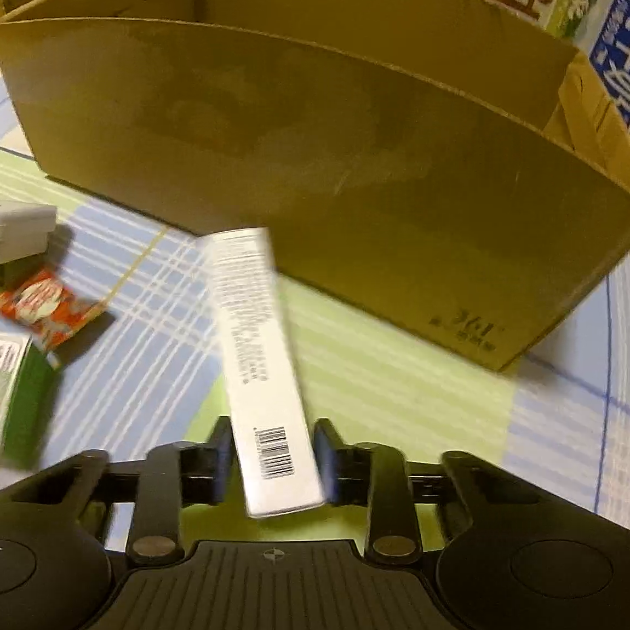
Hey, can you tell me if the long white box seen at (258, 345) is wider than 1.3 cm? Yes.
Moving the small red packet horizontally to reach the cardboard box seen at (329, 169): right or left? Right.
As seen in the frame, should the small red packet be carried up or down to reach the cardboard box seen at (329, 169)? Up.
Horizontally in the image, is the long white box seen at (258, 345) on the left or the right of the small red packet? Right.
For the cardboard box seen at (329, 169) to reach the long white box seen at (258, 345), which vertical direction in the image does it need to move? Down.
